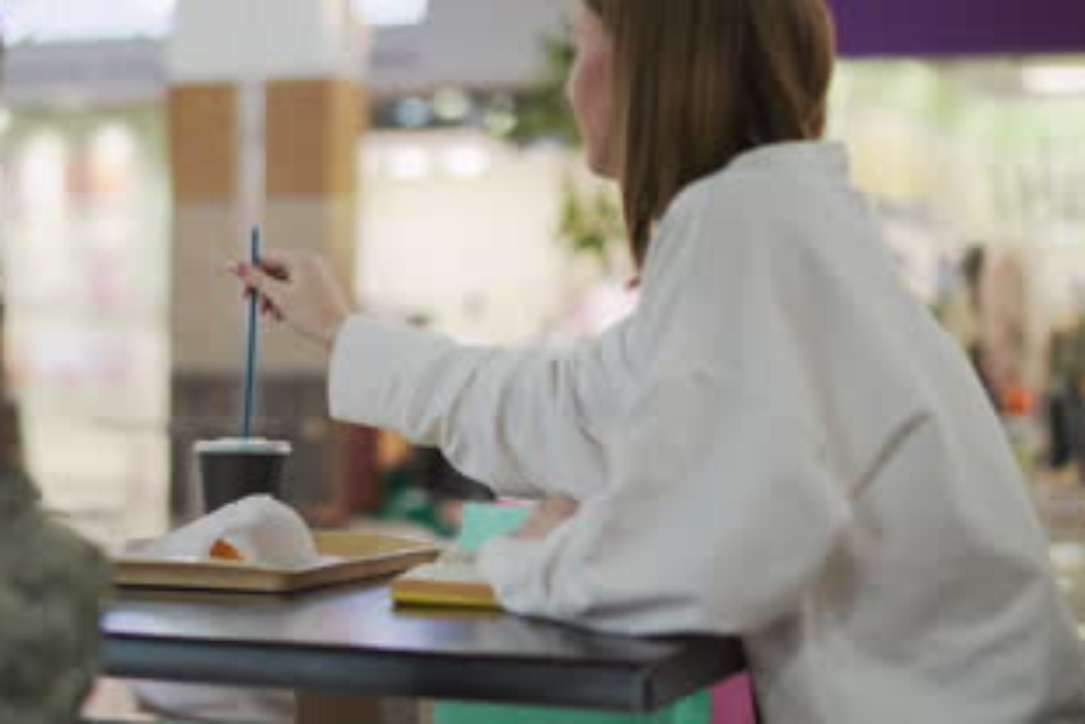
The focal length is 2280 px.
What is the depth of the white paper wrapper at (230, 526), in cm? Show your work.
Edges: (129, 544), (321, 558)
True size ≈ 15.4 cm
Size in pixels = √((321 - 129)² + (558 - 544)²) = 193 px
Distance from the camera = focal length · true size / size in pixels = 2280 · 15.4 / 193 = 181.9 cm
